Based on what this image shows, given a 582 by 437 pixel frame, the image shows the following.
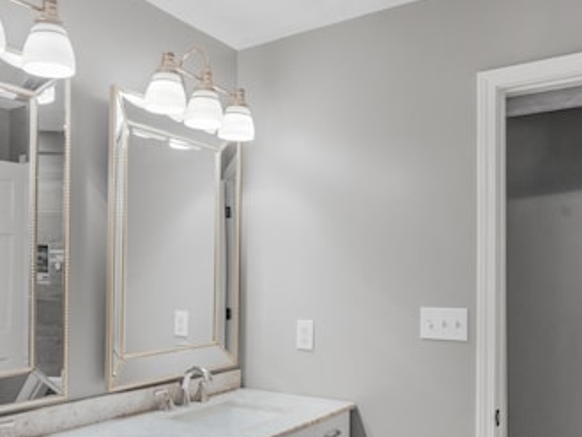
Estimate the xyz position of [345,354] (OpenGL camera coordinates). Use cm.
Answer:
(21, -54, -249)

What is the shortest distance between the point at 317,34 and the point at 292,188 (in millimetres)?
631

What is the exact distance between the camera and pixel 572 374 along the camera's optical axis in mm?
3772

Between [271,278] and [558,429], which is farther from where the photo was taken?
[558,429]

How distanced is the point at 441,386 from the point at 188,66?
62.4 inches

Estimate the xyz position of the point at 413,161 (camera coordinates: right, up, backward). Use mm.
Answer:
(437, 202, -2445)

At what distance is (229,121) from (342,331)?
93 centimetres

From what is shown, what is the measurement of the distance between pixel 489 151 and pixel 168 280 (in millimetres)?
1220

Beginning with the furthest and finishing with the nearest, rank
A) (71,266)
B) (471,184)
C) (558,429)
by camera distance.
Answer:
(558,429) > (471,184) > (71,266)

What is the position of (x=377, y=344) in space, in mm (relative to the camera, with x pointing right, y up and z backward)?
(324, -486, -2438)

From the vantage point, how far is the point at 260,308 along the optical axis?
2.70 metres

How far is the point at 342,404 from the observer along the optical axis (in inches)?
96.0

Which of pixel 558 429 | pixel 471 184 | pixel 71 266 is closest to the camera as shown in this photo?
pixel 71 266

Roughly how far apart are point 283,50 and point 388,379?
1426mm

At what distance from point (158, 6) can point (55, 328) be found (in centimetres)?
130

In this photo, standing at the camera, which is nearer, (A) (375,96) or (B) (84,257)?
(B) (84,257)

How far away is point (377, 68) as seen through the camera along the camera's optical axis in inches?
100

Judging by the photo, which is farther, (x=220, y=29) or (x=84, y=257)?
(x=220, y=29)

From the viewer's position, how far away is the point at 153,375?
2.20 meters

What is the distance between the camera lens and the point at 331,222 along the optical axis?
2.57m

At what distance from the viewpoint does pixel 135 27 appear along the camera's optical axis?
7.50ft

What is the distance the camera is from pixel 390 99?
8.24ft

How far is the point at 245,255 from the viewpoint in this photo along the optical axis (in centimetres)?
275
